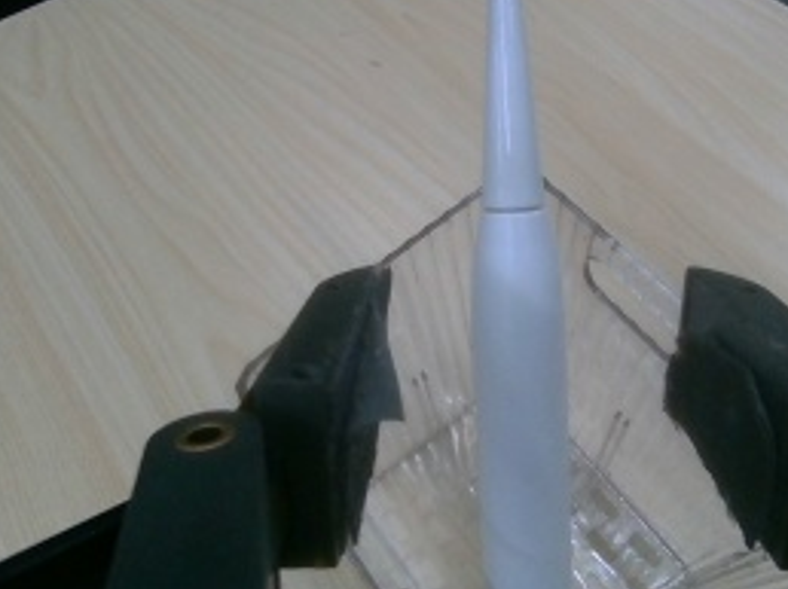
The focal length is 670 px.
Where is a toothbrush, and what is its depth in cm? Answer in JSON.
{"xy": [511, 285], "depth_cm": 15.7}
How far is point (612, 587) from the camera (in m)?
0.222
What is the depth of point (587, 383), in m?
0.205
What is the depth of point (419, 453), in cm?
24.8
